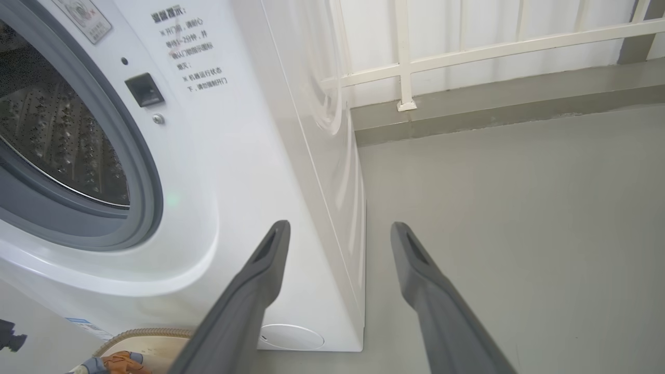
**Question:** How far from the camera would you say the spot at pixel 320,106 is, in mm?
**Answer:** Around 288 mm.

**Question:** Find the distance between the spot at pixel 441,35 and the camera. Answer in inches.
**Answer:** It's roughly 31.4 in from the lens.

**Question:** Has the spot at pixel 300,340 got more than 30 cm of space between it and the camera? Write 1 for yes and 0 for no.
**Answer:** 1

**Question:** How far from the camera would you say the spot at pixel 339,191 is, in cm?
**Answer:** Its depth is about 34.7 cm.

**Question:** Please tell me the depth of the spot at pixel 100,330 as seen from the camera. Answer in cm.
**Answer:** 47.6 cm or so.

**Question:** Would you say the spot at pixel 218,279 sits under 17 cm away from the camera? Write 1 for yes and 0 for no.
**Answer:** 0

